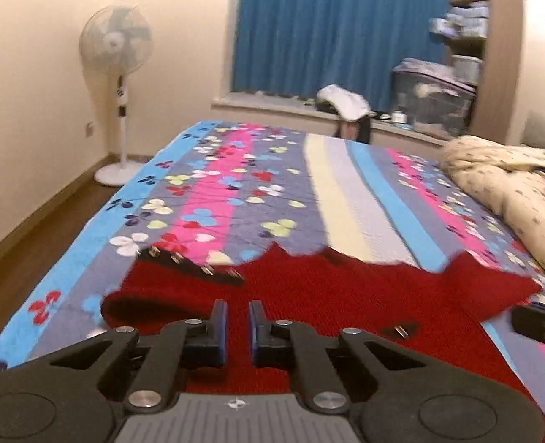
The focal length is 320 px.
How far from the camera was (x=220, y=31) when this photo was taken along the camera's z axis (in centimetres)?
173.2

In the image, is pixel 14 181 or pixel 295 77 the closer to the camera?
pixel 14 181

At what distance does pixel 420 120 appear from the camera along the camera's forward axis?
2107 millimetres

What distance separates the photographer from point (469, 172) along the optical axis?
1.195m

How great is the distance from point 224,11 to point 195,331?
2.108 m

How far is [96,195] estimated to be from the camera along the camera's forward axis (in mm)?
1648

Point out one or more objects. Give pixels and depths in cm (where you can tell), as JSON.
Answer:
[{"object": "storage box", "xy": [434, 92], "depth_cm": 195.3}, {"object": "red knitted sweater", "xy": [332, 294], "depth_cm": 44.8}, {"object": "flowered bedspread", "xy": [227, 186], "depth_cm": 78.6}, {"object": "cream quilt", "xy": [523, 202]}, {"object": "standing fan", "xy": [117, 40], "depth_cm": 139.2}]

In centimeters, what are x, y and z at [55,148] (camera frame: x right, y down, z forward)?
(-116.5, -41.6, 138.4)

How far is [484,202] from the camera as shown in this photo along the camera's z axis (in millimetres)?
1071

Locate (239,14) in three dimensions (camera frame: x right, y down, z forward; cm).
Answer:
(-22.5, -173.2, 221.1)

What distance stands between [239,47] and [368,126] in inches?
49.99

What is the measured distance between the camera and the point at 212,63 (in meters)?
1.827

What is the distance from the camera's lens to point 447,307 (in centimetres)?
45.0

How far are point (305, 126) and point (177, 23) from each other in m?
1.100

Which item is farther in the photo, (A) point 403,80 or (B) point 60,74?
(A) point 403,80

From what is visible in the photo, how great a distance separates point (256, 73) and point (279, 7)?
0.633 m

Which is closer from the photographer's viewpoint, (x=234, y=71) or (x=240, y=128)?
(x=240, y=128)

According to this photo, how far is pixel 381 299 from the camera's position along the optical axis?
453 millimetres
